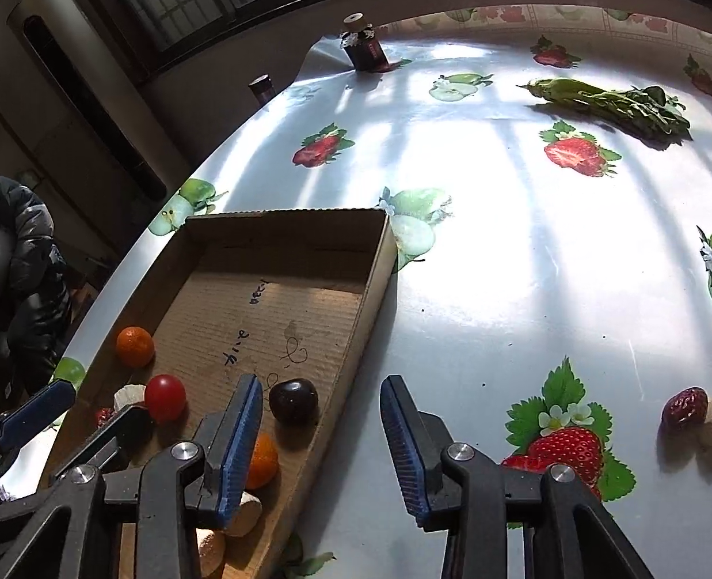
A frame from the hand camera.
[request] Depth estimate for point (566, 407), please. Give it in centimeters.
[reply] 14.8 centimeters.
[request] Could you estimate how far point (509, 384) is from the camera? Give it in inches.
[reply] 6.5 inches.
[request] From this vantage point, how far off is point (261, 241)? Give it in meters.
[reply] 0.276 meters.
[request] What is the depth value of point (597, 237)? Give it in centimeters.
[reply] 19.5 centimeters.
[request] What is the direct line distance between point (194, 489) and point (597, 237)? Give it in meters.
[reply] 0.250 meters.
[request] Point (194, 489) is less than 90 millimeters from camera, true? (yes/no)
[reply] Yes.
